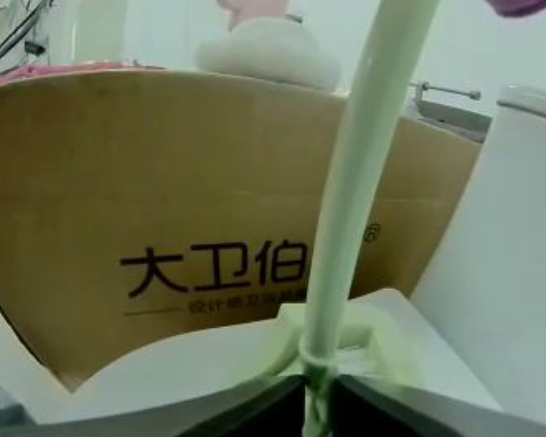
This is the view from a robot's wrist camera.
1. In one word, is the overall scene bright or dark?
Bright
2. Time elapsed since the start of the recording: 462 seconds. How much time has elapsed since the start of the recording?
462 seconds
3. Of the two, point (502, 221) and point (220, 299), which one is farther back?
point (220, 299)
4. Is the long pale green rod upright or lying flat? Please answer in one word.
Upright
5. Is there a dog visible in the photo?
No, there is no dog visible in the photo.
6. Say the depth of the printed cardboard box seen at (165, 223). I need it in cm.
30.3 cm
